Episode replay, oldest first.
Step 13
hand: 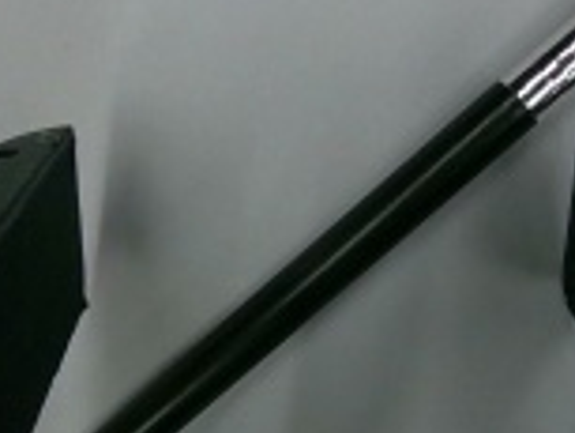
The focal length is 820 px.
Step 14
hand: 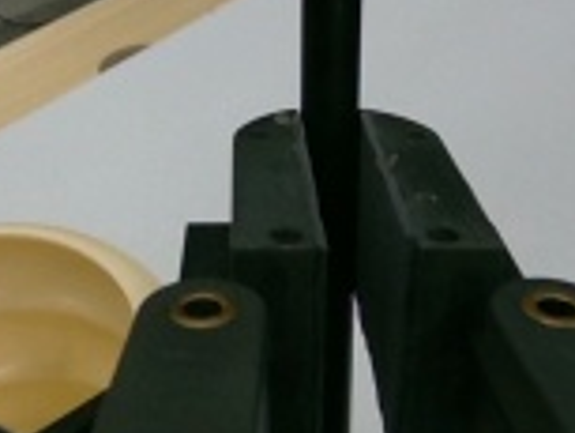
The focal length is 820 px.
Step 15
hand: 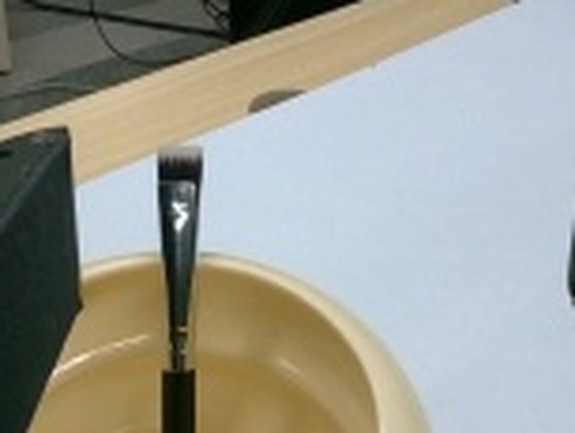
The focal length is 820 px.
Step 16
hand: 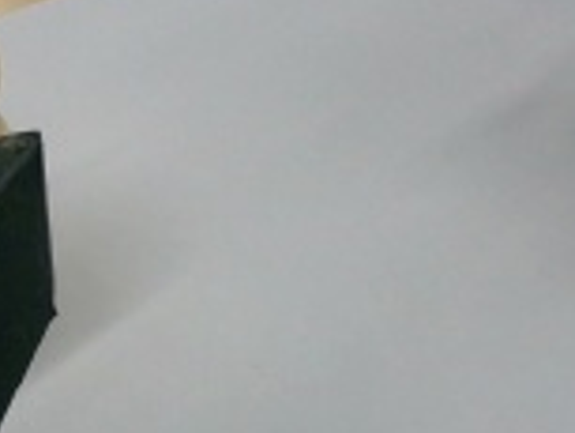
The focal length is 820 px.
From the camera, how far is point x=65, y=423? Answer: 9.7 inches.
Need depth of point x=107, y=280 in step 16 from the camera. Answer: 11.7 inches.
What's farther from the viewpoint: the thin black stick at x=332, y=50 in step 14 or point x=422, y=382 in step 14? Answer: The thin black stick at x=332, y=50 in step 14.
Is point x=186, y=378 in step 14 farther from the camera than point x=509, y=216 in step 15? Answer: No.
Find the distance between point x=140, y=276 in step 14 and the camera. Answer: 7.9 inches.
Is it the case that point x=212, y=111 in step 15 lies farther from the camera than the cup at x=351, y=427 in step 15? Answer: Yes.
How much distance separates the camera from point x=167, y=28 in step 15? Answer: 74.3 inches.
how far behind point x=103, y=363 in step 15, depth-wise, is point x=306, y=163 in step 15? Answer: 7.8 inches.
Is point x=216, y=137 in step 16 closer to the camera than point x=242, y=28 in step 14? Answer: Yes.
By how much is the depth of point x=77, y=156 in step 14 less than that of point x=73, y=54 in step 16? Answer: 2.5 inches.
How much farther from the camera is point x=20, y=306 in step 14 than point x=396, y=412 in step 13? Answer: 4.1 inches.
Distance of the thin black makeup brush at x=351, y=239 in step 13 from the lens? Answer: 4.4 inches.
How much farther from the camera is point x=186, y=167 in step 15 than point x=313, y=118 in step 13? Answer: 2.6 inches.
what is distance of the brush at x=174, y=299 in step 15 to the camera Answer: 7.0 inches.
